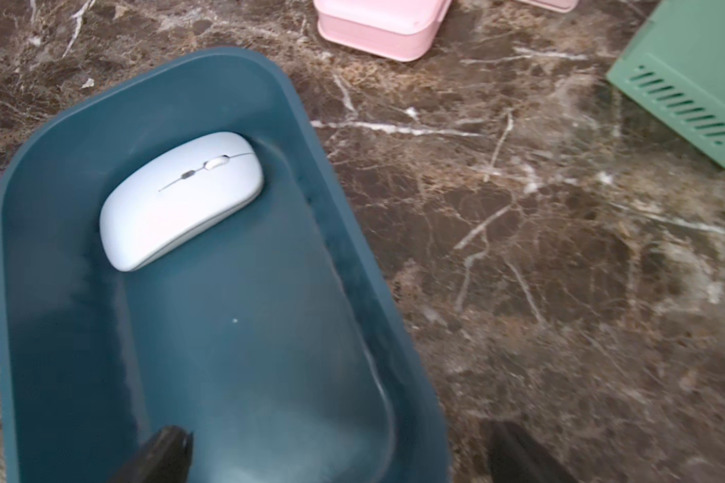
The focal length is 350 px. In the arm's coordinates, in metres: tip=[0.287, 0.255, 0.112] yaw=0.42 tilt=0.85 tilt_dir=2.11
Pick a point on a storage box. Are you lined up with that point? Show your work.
Storage box: pixel (6, 311)
Going straight down, the gripper lands at: (360, 422)
Offset right in the picture ≈ -0.158 m
Offset up in the picture ≈ 0.044 m
Picture right, in the arm's axes = (cos(yaw), sin(yaw)) = (cos(0.42), sin(0.42)) = (0.913, 0.408)
Picture up, in the arm's axes = (-sin(yaw), cos(yaw)) = (-0.408, 0.913)
Move = offset right * picture right + offset up * picture up = -0.158 * (0.913, 0.408) + 0.044 * (-0.408, 0.913) = (-0.162, -0.024) m
Goal = tip + move = (0.287, 0.255) + (-0.162, -0.024) = (0.125, 0.231) m
Distance to move = sqrt((-0.162)^2 + (-0.024)^2) = 0.164 m
Lined up (within 0.02 m)? 0.164 >= 0.02, so no
